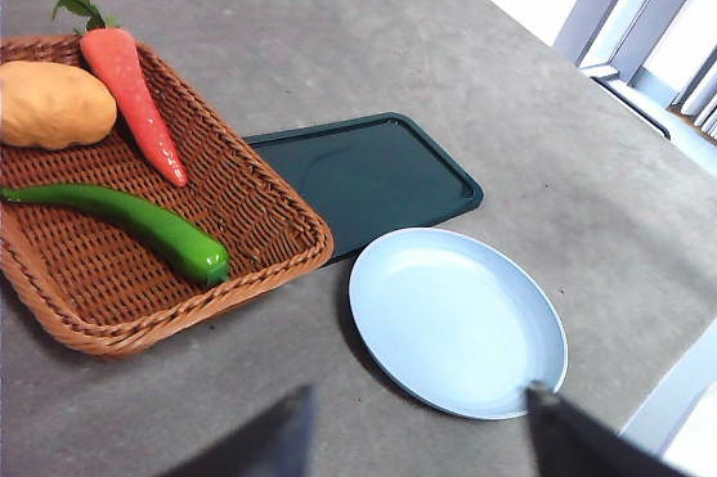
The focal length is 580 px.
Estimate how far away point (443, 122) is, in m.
0.742
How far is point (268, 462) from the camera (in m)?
0.101
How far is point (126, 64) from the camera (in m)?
0.472
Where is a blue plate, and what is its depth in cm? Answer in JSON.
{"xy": [458, 323], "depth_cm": 51.3}
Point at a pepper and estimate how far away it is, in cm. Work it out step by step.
Location: (122, 217)
Endpoints: (41, 185), (230, 267)
Apparent size = sqrt((230 - 41)**2 + (267 - 185)**2) = 206 px
Physical size ~ 14.5 cm
Distance = focal length * physical size / apparent size = 580 * 14.5 / 206 = 40.8 cm
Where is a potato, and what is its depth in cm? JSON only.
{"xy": [50, 102], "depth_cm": 42.2}
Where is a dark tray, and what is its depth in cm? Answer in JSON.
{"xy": [367, 174], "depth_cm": 60.5}
